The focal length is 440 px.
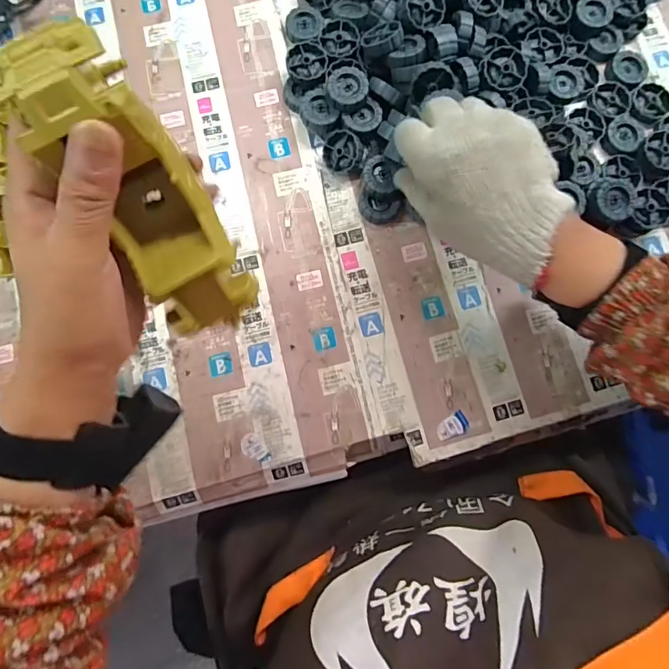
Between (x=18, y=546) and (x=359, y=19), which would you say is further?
(x=359, y=19)

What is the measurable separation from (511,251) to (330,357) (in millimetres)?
181

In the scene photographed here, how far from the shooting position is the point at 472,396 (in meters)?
0.404

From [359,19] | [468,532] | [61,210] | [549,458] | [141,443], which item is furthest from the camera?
[549,458]

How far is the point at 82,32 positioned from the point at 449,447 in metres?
0.381

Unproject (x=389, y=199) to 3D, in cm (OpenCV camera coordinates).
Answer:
(5.2, -12.9, 40.3)

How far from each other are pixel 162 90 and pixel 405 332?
1.112 ft

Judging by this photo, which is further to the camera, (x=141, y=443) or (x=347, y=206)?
(x=347, y=206)

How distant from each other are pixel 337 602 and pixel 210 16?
531 mm

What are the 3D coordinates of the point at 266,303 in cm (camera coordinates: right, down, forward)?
(-6.2, -3.1, 40.8)

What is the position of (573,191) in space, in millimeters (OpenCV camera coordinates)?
(224, -135, 397)

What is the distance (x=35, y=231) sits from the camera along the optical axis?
21.0 centimetres

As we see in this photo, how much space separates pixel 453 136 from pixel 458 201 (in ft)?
0.158

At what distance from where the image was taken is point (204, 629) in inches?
17.98

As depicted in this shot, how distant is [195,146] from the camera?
419mm

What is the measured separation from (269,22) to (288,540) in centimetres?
51.9

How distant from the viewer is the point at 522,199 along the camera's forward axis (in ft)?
0.967

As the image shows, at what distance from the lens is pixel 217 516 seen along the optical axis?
46.5 centimetres

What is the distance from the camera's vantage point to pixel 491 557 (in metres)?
0.320

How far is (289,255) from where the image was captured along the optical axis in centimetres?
41.0

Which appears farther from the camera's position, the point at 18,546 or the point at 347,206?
the point at 347,206

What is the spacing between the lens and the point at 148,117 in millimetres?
207

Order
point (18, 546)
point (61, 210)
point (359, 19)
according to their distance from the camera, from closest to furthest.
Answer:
point (61, 210)
point (18, 546)
point (359, 19)
